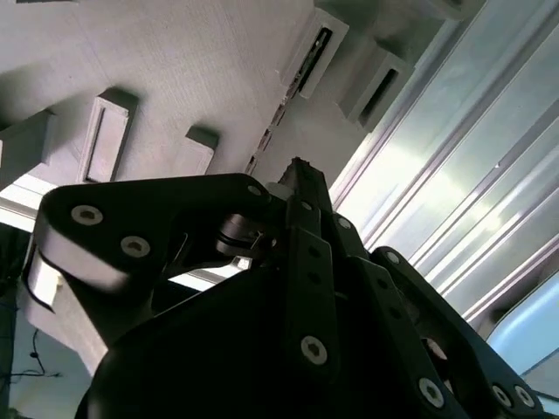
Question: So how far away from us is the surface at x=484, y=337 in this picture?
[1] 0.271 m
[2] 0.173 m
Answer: 1

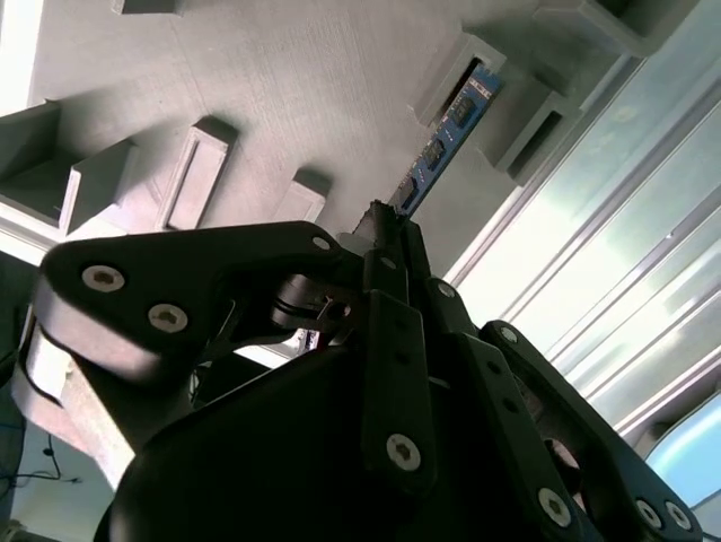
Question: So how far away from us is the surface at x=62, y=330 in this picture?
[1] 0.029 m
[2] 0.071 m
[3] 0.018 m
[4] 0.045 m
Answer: 2

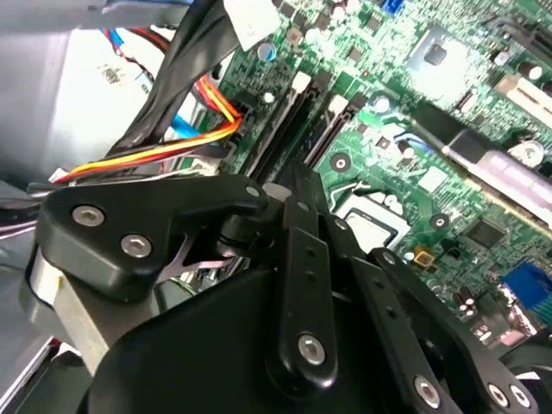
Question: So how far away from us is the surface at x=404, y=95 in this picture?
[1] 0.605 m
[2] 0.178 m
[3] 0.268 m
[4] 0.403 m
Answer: 2

